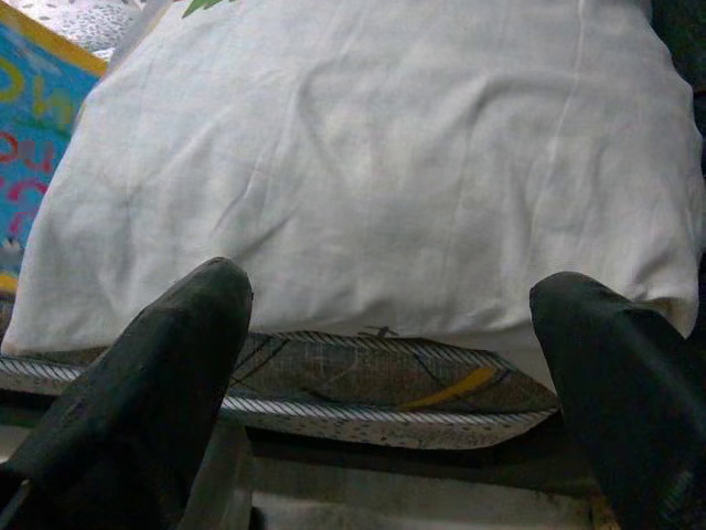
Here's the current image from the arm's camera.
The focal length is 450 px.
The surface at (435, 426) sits 32.8cm from the camera.
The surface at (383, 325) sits 22.0cm from the camera.
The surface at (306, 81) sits 19.1cm from the camera.
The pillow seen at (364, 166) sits 18.6cm from the camera.
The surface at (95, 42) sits 40.0cm from the camera.
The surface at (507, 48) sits 19.5cm from the camera.
